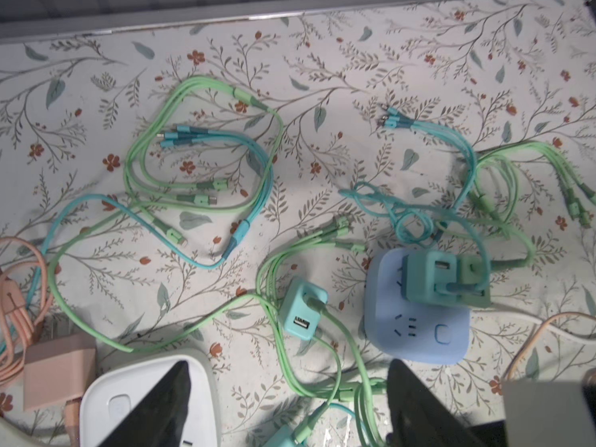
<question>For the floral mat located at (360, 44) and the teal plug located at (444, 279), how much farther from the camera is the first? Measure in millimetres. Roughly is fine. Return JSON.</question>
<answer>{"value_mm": 129}</answer>
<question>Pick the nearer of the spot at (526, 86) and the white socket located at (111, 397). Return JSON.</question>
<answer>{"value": "white socket located at (111, 397)"}</answer>
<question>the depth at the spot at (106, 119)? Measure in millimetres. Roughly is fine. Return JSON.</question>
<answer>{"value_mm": 274}</answer>
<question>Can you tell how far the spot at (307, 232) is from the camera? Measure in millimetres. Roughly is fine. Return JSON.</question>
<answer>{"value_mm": 291}</answer>
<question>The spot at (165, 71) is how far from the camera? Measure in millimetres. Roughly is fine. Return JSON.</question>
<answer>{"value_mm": 296}</answer>
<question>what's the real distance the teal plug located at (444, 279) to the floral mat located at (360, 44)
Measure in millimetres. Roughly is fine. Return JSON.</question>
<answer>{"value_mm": 291}</answer>
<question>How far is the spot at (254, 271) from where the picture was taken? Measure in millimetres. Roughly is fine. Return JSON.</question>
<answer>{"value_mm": 273}</answer>
